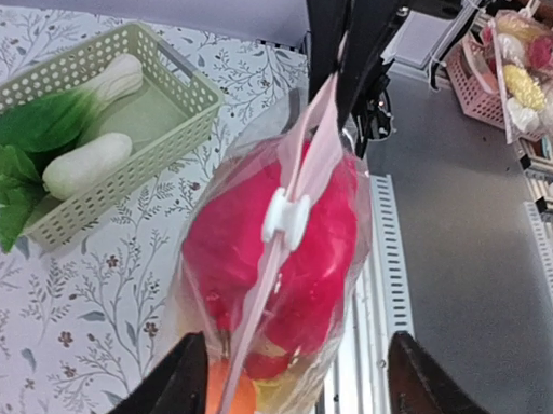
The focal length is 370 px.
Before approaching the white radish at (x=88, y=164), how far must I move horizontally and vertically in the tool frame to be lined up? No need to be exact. Left by 9 inches and down by 3 inches
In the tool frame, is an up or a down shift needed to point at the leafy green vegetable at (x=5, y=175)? Down
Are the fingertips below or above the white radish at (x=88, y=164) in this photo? Below
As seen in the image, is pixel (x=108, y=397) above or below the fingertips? Below
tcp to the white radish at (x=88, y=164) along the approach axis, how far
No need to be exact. About 10 inches
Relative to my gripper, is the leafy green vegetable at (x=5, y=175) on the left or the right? Left
